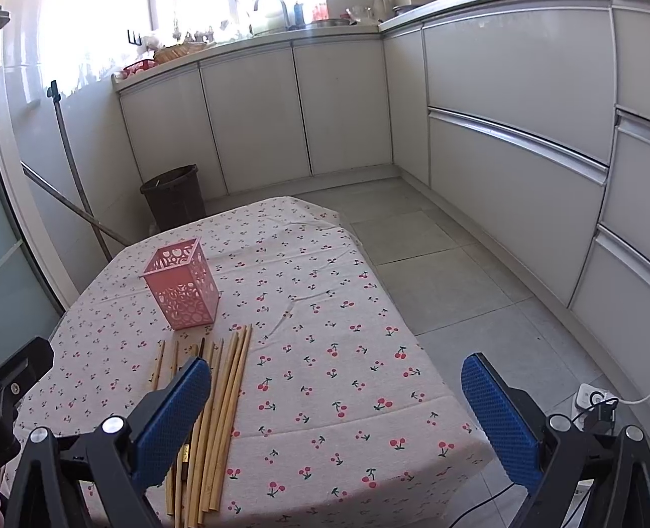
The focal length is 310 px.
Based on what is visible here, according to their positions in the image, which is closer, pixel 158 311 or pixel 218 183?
pixel 158 311

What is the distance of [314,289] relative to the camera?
1.438 feet

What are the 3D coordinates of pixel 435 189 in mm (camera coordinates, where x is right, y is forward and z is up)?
(410, 1081, 280)

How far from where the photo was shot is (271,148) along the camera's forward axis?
1.306 m

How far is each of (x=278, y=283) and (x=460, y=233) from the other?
76.6 centimetres

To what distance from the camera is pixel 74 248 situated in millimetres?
707

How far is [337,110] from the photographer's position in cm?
125.9

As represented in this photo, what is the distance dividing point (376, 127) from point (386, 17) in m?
0.776

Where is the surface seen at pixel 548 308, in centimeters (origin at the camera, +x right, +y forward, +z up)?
(55.9, 62.4, -10.8)

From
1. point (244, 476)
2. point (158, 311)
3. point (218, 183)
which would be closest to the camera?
point (244, 476)

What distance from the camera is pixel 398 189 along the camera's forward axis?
4.474 ft

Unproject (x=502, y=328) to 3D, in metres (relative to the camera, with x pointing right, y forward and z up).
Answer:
(0.414, 0.630, -0.149)

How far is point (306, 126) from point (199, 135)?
0.479 m

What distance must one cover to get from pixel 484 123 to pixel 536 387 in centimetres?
65.6

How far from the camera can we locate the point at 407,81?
1029mm

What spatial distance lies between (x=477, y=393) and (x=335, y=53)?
139.7 centimetres

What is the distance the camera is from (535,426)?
0.201ft

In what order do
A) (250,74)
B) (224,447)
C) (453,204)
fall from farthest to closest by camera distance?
(250,74) → (453,204) → (224,447)

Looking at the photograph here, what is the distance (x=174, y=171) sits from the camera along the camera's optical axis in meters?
1.213

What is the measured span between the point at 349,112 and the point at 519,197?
89.9 cm

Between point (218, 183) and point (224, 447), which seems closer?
point (224, 447)

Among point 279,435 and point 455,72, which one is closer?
point 279,435

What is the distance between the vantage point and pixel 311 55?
1101 millimetres
